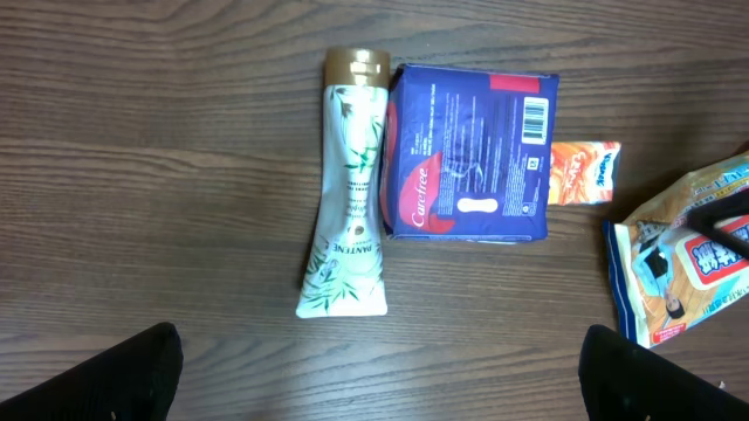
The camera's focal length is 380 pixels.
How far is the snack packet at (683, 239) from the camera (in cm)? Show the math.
Real size ≈ 12.1 cm
Endpoints: (660, 193), (718, 310)
Size in pixels = √((718 - 660)² + (310 - 193)²) = 131 px
Distance from the camera = focal length · real size / size in pixels = 380 · 12.1 / 131 = 35.1 cm
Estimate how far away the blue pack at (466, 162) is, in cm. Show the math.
Real size ≈ 12.0 cm
Endpoints: (461, 239), (473, 70)
Size in pixels = √((473 - 461)² + (239 - 70)²) = 169 px
Distance from the camera = focal length · real size / size in pixels = 380 · 12.0 / 169 = 27.0 cm
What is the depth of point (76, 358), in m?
0.320
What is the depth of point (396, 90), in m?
0.264
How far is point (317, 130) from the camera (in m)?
0.311
